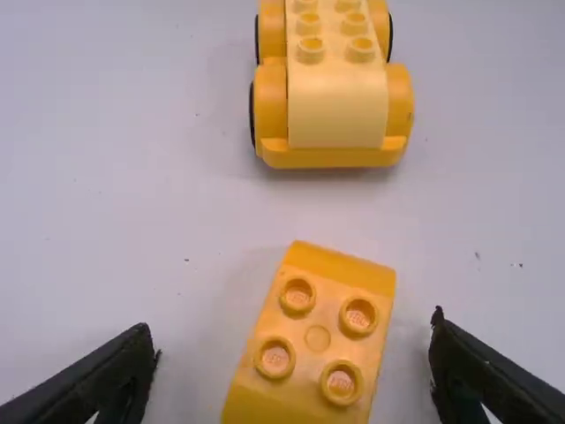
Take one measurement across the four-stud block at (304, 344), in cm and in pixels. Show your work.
True size ~ 3.1 cm
Edge pixels: (253, 329), (380, 367)
Apparent size = sqrt((380 - 253)**2 + (367 - 329)**2) = 133 px
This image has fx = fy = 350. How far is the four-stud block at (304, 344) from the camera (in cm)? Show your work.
Depth = focal length * true size / apparent size = 350 * 3.1 / 133 = 8.2 cm
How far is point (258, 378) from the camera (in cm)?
7.9
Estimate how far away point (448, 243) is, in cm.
12.1
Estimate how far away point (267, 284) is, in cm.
11.4
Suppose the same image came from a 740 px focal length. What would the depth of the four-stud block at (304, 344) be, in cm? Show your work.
Depth = focal length * true size / apparent size = 740 * 3.1 / 133 = 17.2 cm
